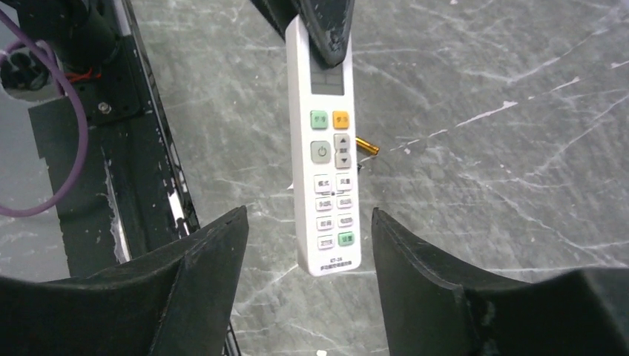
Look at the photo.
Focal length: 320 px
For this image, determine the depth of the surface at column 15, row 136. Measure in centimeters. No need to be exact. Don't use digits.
thirty-five centimetres
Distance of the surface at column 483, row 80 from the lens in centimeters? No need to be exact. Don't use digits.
forty-four centimetres
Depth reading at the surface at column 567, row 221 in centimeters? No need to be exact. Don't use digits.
thirty-eight centimetres
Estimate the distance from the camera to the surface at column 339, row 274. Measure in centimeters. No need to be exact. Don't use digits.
thirty-four centimetres
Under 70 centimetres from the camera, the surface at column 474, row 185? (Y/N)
Y
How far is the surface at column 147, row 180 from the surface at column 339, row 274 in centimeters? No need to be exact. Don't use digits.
twenty-three centimetres
